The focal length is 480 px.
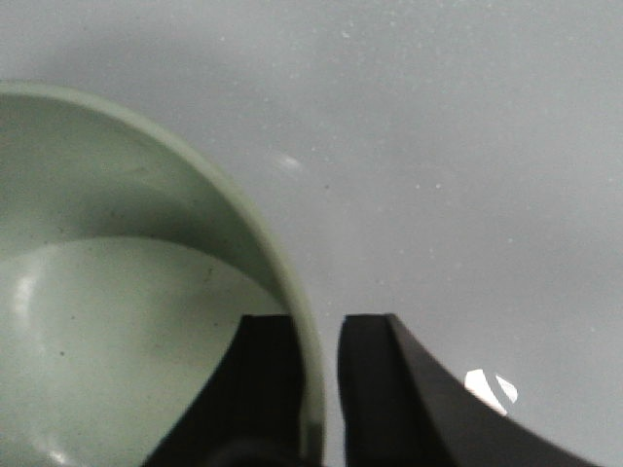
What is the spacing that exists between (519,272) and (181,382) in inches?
4.16

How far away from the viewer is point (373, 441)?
75 mm

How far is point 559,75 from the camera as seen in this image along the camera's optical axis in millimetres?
134

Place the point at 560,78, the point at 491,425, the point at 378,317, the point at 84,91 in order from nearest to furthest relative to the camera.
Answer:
the point at 491,425
the point at 378,317
the point at 560,78
the point at 84,91

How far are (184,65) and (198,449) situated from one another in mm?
115

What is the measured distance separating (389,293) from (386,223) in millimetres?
21

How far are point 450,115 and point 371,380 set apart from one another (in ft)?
0.275

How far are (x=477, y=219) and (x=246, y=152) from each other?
0.072 m

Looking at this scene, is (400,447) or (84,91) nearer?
(400,447)

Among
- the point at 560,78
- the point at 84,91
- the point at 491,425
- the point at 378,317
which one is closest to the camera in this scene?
the point at 491,425

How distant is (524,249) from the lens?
5.42 inches

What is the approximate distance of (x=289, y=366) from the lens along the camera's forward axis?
9.2cm

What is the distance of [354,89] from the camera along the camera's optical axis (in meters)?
0.143

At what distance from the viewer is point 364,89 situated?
0.143 m

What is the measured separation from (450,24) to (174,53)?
0.083m

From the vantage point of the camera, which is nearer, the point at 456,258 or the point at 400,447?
the point at 400,447

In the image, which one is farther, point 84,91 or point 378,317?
point 84,91

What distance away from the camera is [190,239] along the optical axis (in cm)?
14.6

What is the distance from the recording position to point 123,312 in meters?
0.148

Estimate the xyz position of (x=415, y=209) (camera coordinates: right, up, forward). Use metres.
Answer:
(0.032, 0.004, 0.142)

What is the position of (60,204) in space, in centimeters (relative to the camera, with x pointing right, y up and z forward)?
(-7.1, 0.5, 13.9)

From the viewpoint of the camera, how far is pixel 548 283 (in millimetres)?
137

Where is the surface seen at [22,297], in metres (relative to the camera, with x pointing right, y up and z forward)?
(-0.087, -0.023, 0.148)
